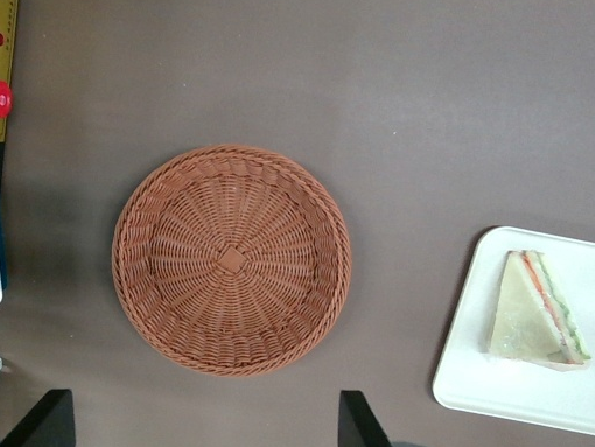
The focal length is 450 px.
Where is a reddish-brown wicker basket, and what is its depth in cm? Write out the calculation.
Position in the image: (231, 257)
Endpoints: (112, 260), (350, 260)
Size in pixels = 350 - 112 = 238 px
Physical size ≈ 29.1 cm
Distance from the camera = focal length * physical size / size in pixels = 450 * 29.1 / 238 = 55.0 cm
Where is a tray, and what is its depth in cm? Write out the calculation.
Position in the image: (477, 381)
Endpoints: (521, 420), (555, 236)
Size in pixels = sqrt((555 - 521)^2 + (420 - 236)^2) = 187 px
Physical size ≈ 26.5 cm
Distance from the camera = focal length * physical size / size in pixels = 450 * 26.5 / 187 = 63.8 cm
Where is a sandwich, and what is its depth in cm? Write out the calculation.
Position in the image: (534, 328)
Endpoints: (536, 363), (554, 277)
Size in pixels = sqrt((554 - 536)^2 + (363 - 277)^2) = 88 px
Physical size ≈ 11.0 cm
Distance from the camera = focal length * physical size / size in pixels = 450 * 11.0 / 88 = 56.2 cm
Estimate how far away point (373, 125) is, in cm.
56.1
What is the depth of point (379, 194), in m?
0.58
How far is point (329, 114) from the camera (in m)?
0.56
